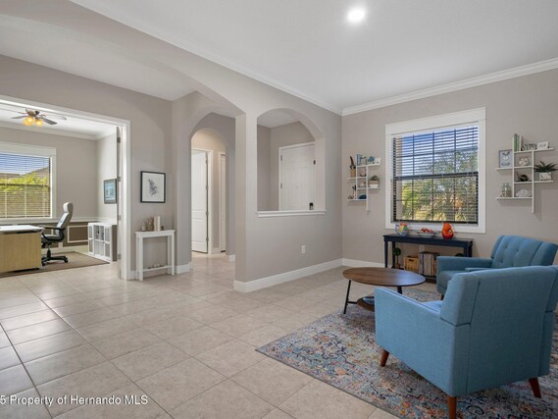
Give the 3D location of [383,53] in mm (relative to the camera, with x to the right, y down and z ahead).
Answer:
(1204, -1787, 3568)

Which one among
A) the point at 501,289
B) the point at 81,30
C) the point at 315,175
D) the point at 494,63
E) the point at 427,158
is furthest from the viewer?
the point at 315,175

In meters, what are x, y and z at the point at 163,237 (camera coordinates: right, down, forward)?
(-1.90, 0.47, 5.18)

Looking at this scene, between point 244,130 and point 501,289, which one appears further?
point 244,130

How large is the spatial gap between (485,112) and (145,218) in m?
5.19

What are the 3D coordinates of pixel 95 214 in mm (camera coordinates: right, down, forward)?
(-4671, 123, 8050)

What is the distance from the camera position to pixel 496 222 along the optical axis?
4.12 m

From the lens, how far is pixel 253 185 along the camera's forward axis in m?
4.17

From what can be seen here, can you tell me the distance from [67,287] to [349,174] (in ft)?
15.5

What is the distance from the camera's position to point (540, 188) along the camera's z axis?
3.77 metres

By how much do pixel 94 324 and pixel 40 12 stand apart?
2687mm

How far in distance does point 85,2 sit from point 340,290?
13.0 feet

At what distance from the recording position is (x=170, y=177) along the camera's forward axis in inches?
209

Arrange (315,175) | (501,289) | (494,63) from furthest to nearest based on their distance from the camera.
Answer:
(315,175) > (494,63) > (501,289)

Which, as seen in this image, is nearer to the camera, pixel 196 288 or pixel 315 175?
pixel 196 288

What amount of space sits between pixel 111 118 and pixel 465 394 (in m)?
5.06

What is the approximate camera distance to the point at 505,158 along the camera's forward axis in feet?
13.2

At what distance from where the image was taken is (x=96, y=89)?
14.5ft

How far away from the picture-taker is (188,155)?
17.8ft

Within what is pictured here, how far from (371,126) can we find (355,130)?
30cm

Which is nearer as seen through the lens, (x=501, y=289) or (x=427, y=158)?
(x=501, y=289)

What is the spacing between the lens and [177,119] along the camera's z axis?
17.0 ft

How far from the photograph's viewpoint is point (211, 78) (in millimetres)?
3644
